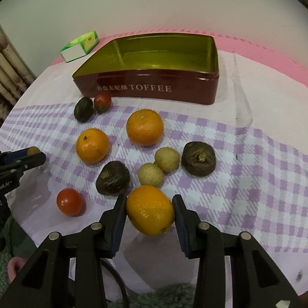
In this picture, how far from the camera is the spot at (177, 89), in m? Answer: 0.179m.
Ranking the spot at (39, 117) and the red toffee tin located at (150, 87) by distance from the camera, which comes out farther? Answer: The spot at (39, 117).
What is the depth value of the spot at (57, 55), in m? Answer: 0.550m.
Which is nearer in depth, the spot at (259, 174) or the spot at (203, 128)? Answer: The spot at (259, 174).
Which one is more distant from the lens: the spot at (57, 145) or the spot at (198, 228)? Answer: The spot at (57, 145).
